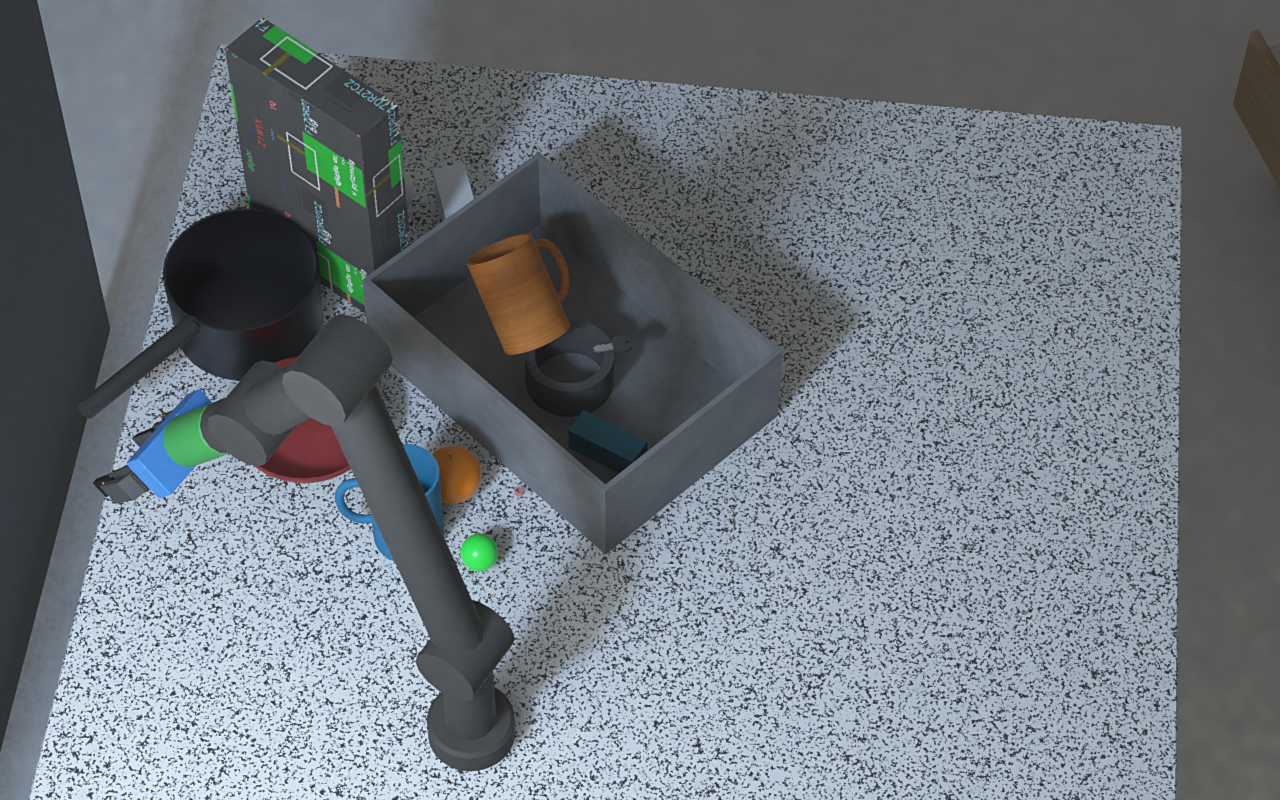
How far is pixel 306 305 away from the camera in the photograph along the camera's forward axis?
3.356m

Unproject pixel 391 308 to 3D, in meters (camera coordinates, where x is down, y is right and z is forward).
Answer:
(-0.098, -0.266, 3.317)

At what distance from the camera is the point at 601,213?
133.71 inches

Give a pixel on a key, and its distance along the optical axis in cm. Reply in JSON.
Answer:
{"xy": [616, 345], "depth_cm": 336.4}

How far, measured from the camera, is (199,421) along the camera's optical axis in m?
2.958

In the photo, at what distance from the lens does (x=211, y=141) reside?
3.600 meters

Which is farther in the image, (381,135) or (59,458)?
(59,458)

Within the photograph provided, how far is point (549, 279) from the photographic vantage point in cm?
332.2

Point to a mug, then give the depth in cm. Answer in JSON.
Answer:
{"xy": [521, 292], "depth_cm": 329.3}

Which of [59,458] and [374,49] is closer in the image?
[59,458]

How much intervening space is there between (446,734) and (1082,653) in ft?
2.180

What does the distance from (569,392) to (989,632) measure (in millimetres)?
519

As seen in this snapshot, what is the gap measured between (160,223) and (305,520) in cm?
113.1

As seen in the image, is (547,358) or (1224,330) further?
(1224,330)

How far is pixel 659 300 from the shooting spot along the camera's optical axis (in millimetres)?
3415

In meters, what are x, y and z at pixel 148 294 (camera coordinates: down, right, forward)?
(-0.145, -0.674, 4.243)

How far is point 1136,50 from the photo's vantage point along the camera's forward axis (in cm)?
451.3

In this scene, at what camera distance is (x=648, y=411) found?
132.94 inches

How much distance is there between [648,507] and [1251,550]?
3.533 ft
